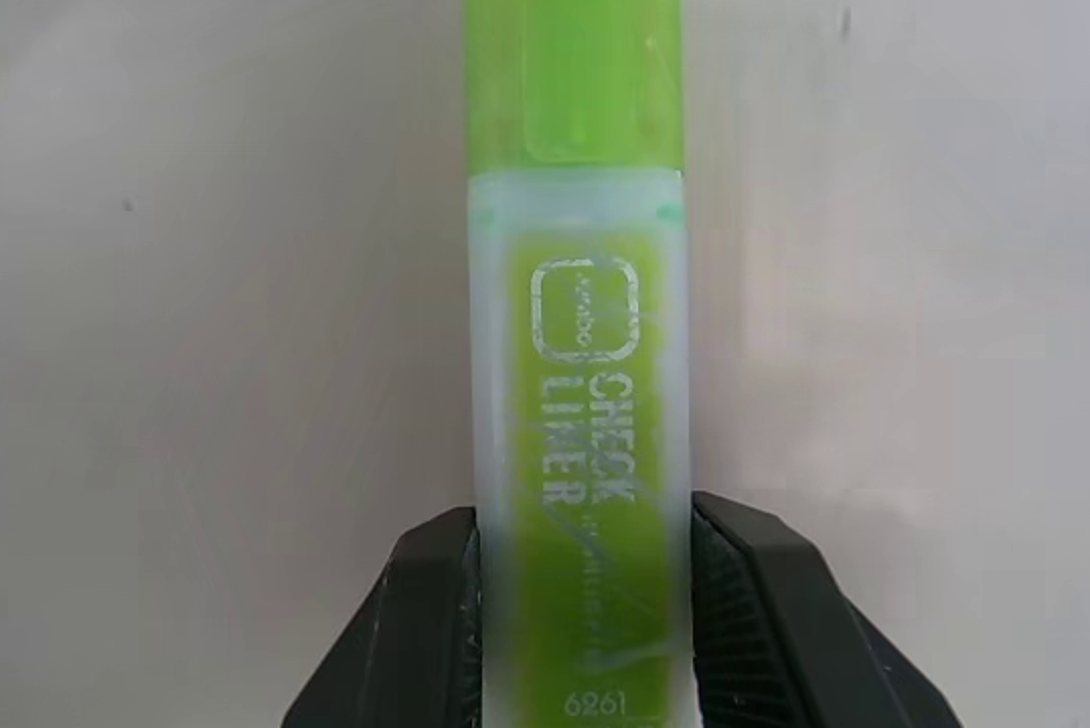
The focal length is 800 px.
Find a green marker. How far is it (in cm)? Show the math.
Pixel: (582, 434)
Opposite edges: (474, 413), (687, 408)
Span in the image = √((687 - 474)² + (413 - 408)²) = 213 px
True span ≈ 2.2 cm
Distance from the camera = focal length · true span / span in the image = 800 · 2.2 / 213 = 8.3 cm
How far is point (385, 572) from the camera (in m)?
0.072
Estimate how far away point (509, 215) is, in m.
0.078
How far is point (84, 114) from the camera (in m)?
0.095
